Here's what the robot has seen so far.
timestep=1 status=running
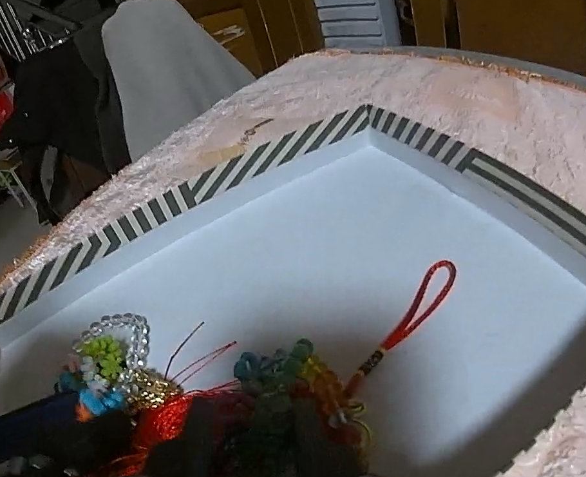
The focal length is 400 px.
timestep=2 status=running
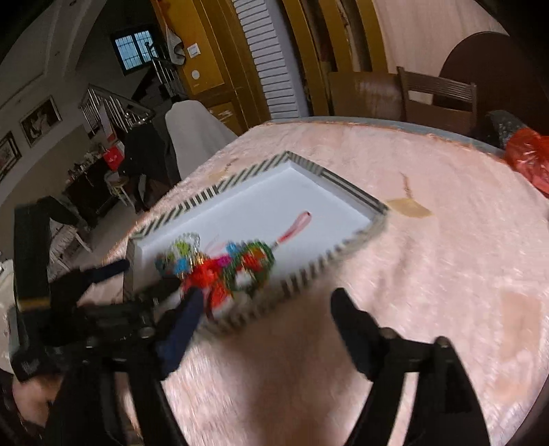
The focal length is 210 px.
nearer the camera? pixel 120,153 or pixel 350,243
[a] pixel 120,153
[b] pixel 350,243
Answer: b
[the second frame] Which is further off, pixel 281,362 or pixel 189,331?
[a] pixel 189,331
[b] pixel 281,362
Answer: b
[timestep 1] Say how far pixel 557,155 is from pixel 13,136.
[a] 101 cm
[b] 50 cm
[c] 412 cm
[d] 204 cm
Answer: a
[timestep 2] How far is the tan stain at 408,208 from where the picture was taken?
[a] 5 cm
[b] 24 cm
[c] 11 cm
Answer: b
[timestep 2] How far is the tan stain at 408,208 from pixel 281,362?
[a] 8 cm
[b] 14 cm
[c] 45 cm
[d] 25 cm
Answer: d
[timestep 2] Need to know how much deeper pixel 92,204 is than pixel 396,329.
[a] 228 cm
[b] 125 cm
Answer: a
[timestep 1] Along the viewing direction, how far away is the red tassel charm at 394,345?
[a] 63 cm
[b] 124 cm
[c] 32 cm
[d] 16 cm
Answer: d
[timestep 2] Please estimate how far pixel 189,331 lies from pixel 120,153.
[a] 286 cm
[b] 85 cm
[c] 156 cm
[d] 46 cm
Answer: a
